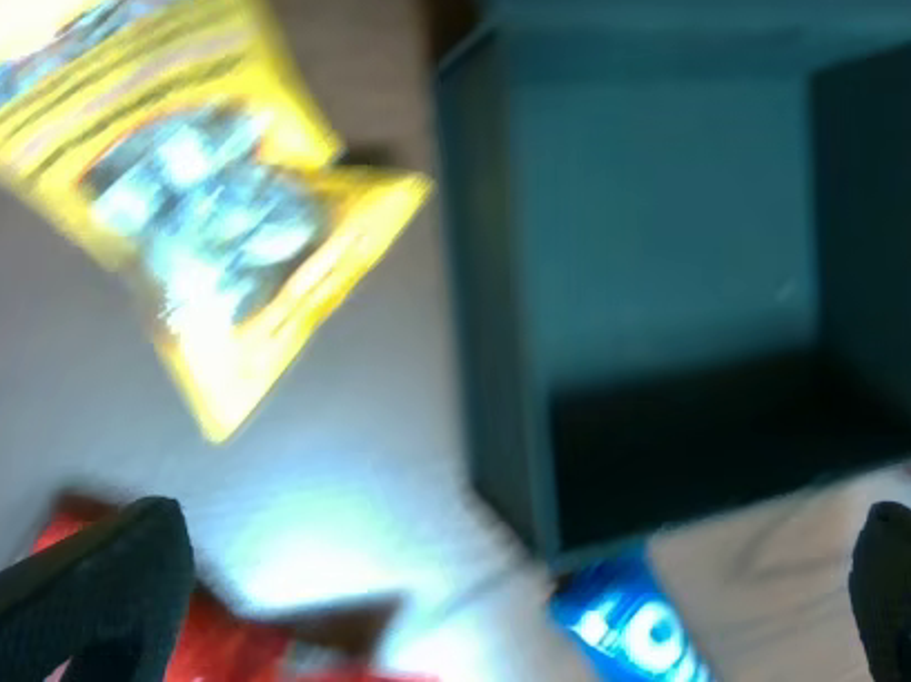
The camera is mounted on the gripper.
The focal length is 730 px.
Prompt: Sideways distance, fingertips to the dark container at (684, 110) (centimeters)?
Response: Estimate: 8.0 centimeters right.

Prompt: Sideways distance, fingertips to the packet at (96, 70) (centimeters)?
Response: Estimate: 13.6 centimeters left.

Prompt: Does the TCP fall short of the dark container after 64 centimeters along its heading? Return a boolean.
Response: false

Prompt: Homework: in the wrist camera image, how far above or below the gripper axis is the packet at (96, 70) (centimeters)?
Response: Estimate: 3.1 centimeters up.

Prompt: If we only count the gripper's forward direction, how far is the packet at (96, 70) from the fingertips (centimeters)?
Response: 16.9 centimeters more.

